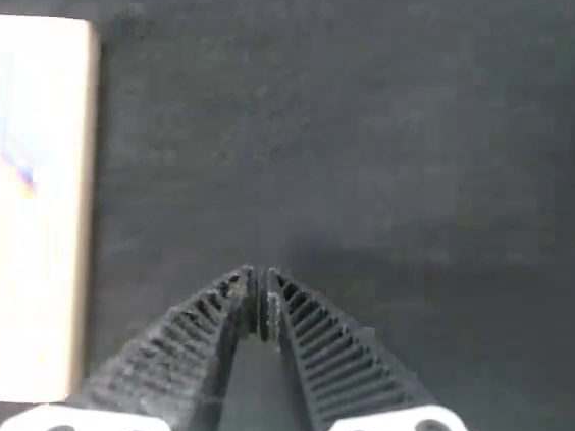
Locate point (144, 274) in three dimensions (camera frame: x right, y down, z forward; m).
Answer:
(-0.048, 0.020, 0.155)

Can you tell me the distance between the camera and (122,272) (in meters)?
0.15

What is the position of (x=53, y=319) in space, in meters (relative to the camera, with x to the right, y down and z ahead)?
(-0.074, 0.033, 0.148)

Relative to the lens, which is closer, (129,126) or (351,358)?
(351,358)

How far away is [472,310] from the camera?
0.517 feet

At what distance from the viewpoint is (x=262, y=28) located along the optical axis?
0.16 metres

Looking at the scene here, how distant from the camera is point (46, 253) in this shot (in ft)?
0.49

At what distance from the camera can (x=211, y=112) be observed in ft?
0.53

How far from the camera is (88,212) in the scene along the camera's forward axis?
0.515 ft

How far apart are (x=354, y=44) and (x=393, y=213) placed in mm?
62

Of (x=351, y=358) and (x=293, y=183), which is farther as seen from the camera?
(x=293, y=183)

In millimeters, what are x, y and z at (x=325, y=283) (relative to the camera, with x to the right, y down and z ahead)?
(13, 23, 157)

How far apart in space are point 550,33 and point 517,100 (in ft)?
0.09

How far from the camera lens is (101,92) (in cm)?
16.2

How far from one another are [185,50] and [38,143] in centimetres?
5.8

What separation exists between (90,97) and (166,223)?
0.165 ft

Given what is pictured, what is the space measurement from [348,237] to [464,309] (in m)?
0.05

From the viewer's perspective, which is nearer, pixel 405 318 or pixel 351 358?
pixel 351 358

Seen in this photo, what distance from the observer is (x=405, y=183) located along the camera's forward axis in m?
0.16

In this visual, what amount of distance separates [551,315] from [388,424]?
10.9 centimetres

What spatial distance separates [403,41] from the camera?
0.17 m
